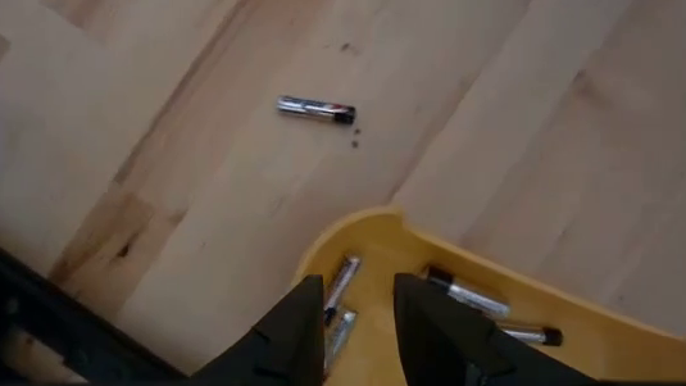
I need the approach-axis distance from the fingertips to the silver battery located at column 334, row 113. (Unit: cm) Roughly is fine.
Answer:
14 cm along the approach axis.
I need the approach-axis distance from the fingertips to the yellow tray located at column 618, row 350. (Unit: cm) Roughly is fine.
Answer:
10 cm along the approach axis.
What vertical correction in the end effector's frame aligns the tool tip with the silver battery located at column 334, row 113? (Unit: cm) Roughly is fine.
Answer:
You'd move 3 cm up.
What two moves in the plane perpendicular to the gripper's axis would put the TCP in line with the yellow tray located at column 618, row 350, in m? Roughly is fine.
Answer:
Move the gripper 0.16 m right and 0.09 m down.
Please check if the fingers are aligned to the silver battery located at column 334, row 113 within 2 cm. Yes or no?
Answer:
no
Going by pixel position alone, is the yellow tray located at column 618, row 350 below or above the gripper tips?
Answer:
In the frame, the yellow tray located at column 618, row 350 is below the gripper tips.
